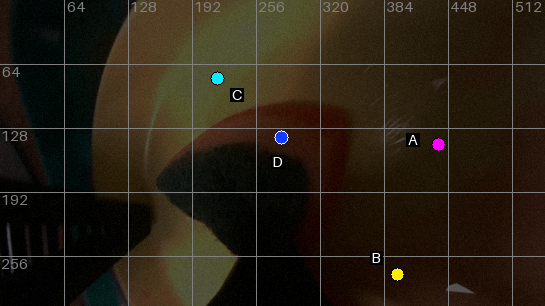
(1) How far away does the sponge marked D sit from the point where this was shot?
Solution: approximately 9.7 cm
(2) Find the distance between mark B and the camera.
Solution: approximately 9.5 cm
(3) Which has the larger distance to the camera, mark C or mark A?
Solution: mark C
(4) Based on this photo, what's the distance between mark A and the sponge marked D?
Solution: approximately 4.9 cm
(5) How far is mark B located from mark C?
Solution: approximately 9.6 cm
